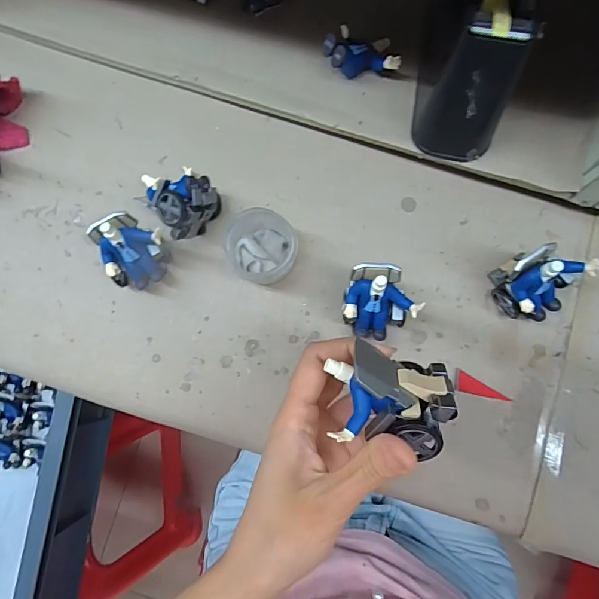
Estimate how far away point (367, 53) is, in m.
0.315
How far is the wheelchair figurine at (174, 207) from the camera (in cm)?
33.3
